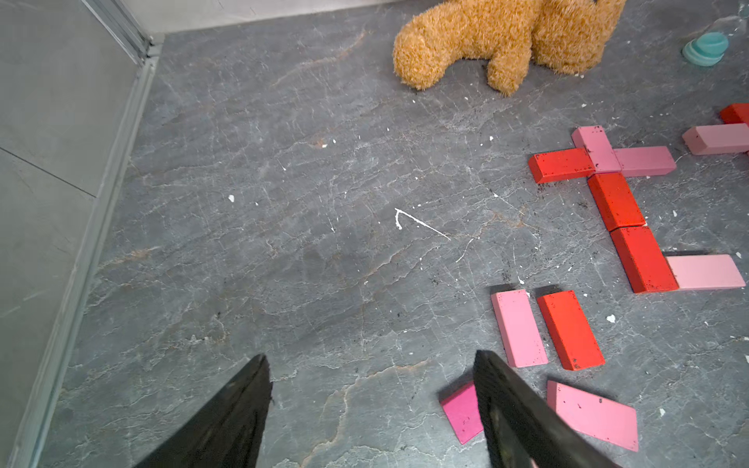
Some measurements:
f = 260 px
how far ahead of the gripper tips is the teddy bear located at (x=558, y=33) along its axis
A rough figure will do.
13 inches ahead.
how far ahead of the gripper tips is the red rectangular block located at (x=570, y=332) along its axis
A rough figure will do.
4 inches ahead.
how far ahead of the gripper tips is the pink block located at (x=524, y=348) along its axis
A rough figure will do.
4 inches ahead.
Need to align with the teddy bear located at (x=558, y=33): what's my horizontal and vertical correction? A rough figure will do.
Translate 9 inches to the right and 6 inches up.
does the tool need to go right to center on the red rectangular block located at (x=570, y=332)
(yes/no)
Yes
